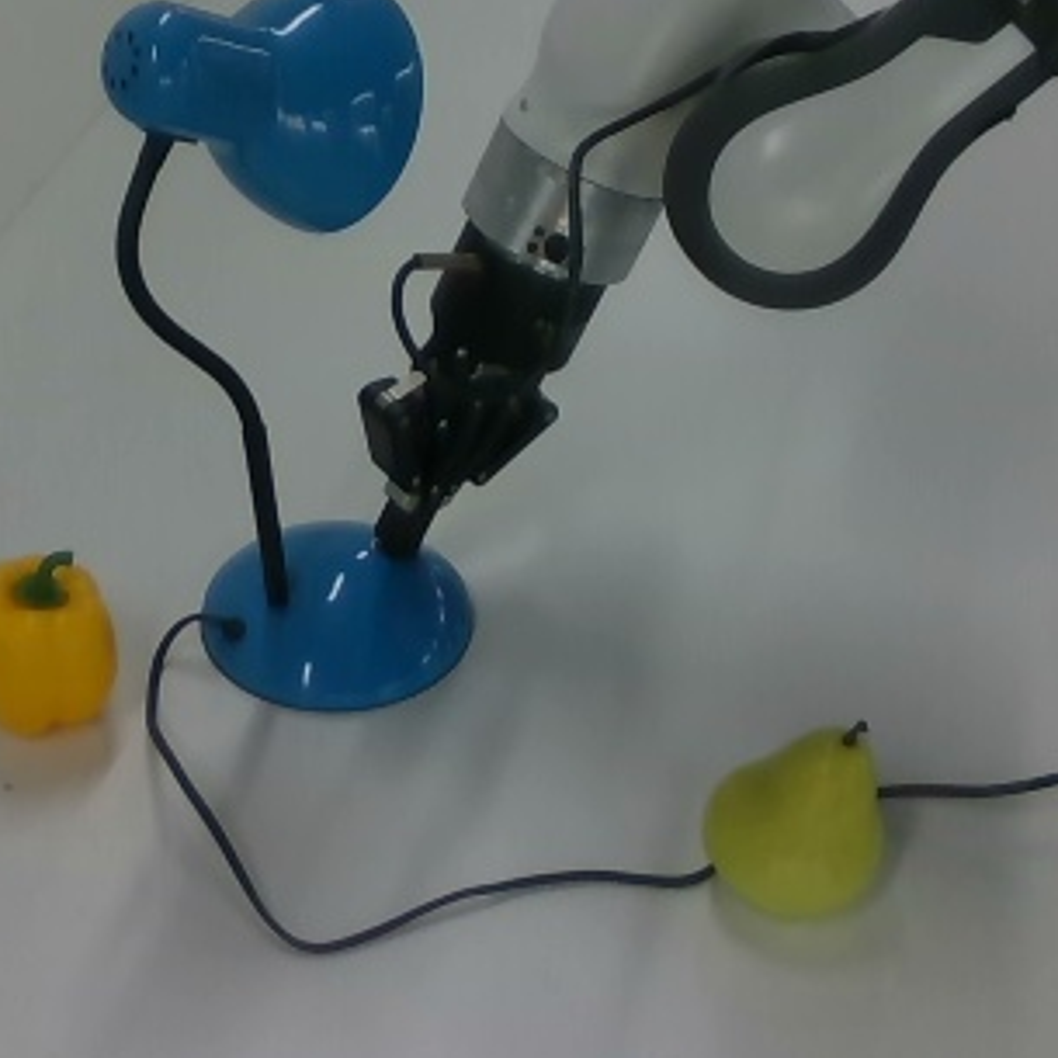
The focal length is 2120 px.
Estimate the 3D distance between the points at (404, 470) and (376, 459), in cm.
2.1
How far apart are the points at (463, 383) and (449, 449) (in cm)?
3.6
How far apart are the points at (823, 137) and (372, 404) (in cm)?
26.7
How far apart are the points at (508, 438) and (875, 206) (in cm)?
28.4
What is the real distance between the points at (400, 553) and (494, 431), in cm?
8.1
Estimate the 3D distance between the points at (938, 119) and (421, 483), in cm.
32.8
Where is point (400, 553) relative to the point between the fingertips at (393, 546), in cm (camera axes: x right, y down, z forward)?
0.3, 0.3, -1.2
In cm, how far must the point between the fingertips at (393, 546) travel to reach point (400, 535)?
1.5
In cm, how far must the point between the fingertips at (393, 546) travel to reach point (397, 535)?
1.7
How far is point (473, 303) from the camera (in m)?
0.99
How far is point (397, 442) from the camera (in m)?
1.01
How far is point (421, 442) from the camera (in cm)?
104.5
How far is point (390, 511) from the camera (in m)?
1.07
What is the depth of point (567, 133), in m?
0.94
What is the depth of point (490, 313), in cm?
98.6
